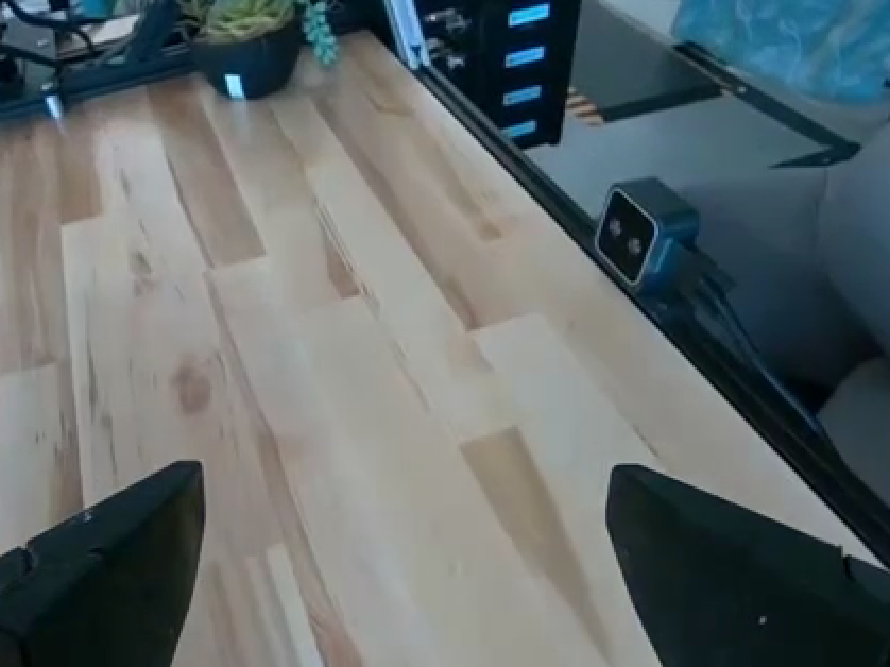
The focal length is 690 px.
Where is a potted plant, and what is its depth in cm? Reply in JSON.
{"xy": [249, 32], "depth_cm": 56.5}
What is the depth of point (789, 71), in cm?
242.8
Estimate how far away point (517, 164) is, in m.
0.514
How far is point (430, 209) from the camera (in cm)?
48.5
